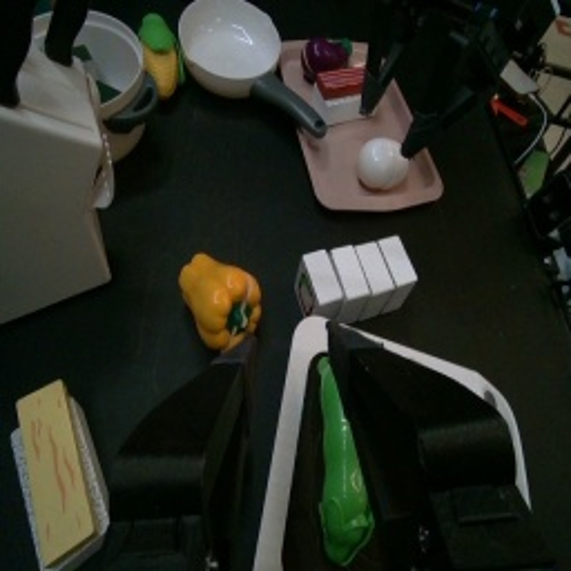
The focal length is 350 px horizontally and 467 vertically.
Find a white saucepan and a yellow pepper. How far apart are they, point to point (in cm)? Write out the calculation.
White saucepan: pixel (235, 47), depth ≈ 44.2 cm
Yellow pepper: pixel (219, 297), depth ≈ 24.1 cm
Offset in the image plane ≈ 23.5 cm
Depth offset = 44.2 − 24.1 = 20.1 cm
Distance = √(offset in the image plane² + depth offset²) = √(23.5² + 20.1²) = 30.9 cm
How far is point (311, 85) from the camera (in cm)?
44.6
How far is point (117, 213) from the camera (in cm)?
31.9
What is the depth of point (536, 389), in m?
0.316
